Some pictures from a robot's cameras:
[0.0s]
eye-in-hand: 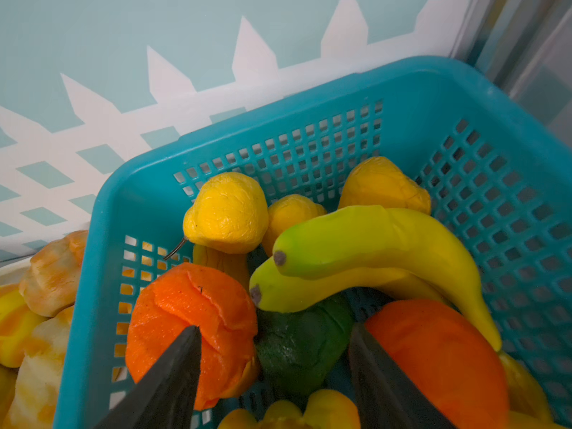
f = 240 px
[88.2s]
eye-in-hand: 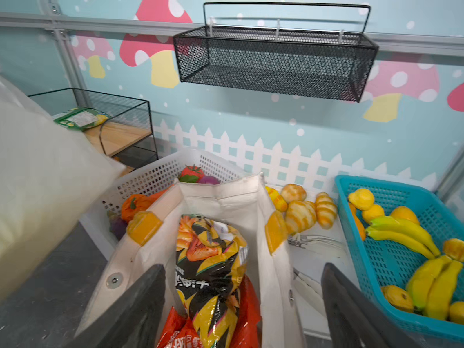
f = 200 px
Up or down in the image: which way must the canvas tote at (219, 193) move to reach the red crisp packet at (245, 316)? down
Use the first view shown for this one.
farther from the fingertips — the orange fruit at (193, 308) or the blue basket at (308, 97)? blue basket
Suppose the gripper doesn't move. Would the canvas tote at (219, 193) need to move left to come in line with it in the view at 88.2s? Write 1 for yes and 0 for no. 0
